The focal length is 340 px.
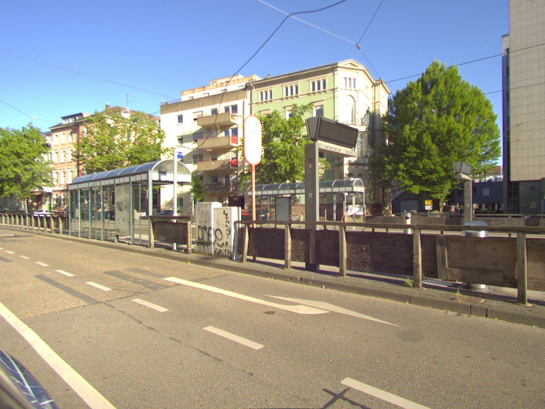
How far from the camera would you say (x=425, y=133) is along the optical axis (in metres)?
29.4

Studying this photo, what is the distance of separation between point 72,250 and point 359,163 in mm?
27663

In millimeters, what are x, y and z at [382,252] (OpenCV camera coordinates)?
(1921, 813, 5862)

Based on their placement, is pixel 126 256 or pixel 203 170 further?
pixel 203 170

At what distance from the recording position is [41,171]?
54.9 m

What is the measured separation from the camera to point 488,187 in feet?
204

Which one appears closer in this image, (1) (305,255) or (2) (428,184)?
(1) (305,255)

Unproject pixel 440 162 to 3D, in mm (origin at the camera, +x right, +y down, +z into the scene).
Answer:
(14174, -3418, 28012)

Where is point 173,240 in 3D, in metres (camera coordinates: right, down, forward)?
(-3.00, 1.08, 10.54)

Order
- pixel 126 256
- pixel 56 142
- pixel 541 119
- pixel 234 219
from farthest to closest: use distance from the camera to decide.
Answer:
pixel 56 142
pixel 541 119
pixel 126 256
pixel 234 219

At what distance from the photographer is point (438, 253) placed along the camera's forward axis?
5.26 metres

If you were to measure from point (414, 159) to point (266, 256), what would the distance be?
26.7m

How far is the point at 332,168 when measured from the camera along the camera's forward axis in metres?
35.5

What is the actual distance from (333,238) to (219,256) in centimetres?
370

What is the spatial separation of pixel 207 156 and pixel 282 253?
125 feet

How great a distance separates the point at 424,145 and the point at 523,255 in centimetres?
2571

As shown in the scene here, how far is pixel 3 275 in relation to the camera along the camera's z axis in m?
7.98

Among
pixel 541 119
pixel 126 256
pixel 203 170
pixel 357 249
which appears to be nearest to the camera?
pixel 357 249

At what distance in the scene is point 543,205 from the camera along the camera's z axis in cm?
2709

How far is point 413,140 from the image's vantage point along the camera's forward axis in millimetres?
28314

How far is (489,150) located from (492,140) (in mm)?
1072

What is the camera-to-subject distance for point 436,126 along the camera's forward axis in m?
27.8

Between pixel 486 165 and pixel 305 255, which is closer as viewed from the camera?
pixel 305 255
